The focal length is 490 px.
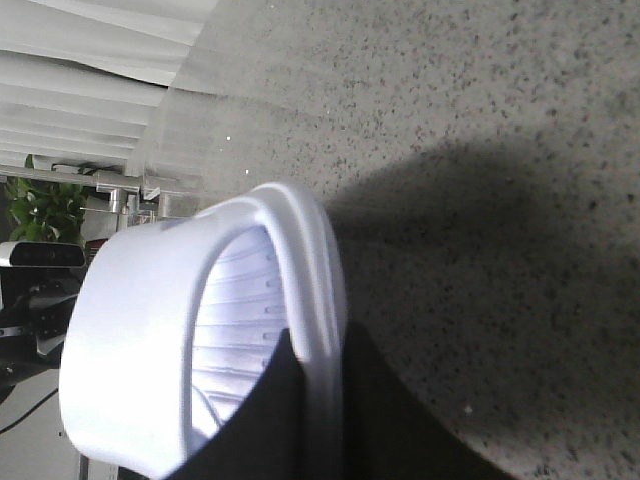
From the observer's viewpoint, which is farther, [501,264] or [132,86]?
[132,86]

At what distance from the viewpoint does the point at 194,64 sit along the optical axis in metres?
0.688

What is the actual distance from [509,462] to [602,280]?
6.4 centimetres

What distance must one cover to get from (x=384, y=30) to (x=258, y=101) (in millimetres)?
192

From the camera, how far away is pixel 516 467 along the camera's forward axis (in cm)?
15.1

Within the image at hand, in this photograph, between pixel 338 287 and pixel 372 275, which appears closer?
pixel 338 287

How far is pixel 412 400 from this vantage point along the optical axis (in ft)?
0.270

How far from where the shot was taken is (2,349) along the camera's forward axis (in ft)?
1.324

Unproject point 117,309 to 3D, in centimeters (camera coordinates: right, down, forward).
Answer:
(-6.2, 2.1, 15.3)

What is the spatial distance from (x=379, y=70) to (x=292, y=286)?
6.70 inches

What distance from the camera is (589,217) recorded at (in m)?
0.137

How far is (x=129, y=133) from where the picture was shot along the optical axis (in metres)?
1.224

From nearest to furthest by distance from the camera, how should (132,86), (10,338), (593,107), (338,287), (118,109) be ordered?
(338,287), (593,107), (10,338), (132,86), (118,109)

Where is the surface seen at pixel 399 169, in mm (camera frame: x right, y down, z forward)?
(36, -32, 220)

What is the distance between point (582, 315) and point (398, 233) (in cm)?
9.2

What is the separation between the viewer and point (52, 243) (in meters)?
0.492

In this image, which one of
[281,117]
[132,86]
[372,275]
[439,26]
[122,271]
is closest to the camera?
[122,271]

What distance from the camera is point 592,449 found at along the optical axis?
0.429ft

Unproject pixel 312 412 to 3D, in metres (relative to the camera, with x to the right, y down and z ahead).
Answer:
(-0.001, 0.027, 0.079)

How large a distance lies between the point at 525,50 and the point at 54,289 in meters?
0.443

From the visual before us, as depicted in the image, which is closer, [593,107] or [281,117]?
[593,107]

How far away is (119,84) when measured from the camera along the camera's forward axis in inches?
35.77

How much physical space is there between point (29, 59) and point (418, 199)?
0.860 m
